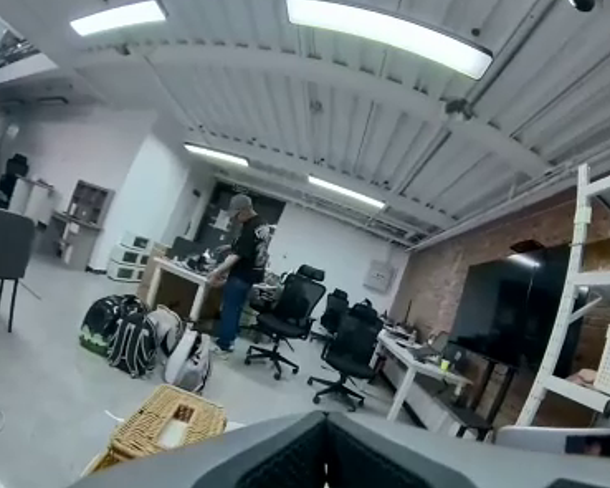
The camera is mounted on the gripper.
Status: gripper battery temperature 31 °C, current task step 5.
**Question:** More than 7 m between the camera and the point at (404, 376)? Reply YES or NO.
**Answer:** NO

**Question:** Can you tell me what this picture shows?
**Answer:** A person in a cap and dark shirt stands at a table in an office-like workspace with black rolling chairs, backpacks on the floor and a wicker basket in the foreground.

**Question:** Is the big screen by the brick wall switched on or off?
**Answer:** The screen is dark and looks switched off.

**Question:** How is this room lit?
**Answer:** By bright overhead ceiling lights.

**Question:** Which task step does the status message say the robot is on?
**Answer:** The status message says it is on step 5.

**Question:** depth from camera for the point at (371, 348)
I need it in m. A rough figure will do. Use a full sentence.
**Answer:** The point at (371, 348) appears at a camera distance of 2.5 m.

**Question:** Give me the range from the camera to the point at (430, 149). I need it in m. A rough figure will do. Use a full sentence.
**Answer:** Looking through the camera, the point at (430, 149) is about 2.6 m away.

